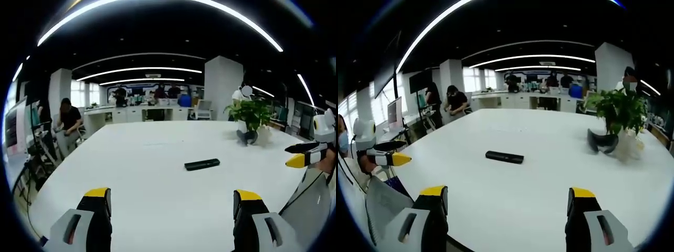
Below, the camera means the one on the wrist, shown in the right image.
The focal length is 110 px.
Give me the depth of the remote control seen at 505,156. 41.3 centimeters.
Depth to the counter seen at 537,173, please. Roughly 33.3 centimeters from the viewpoint.
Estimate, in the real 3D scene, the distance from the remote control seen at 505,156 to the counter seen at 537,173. That's roughly 13.9 centimeters.
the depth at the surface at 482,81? Roughly 482.9 centimeters from the viewpoint.
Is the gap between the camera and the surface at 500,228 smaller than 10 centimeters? Nope.
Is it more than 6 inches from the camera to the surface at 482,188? Yep.
